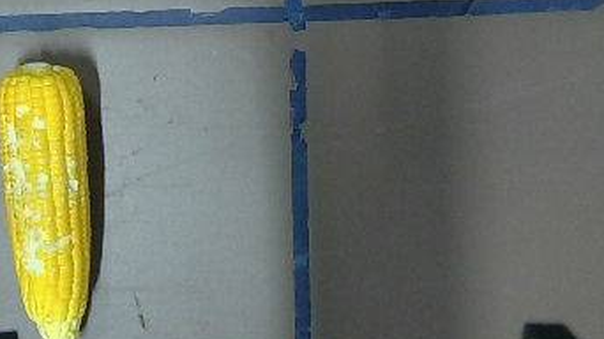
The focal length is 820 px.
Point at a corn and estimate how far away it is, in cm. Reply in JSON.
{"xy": [41, 96], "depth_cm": 45.3}
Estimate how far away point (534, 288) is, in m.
0.506
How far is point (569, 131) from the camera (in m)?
0.489
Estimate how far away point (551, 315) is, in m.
0.508
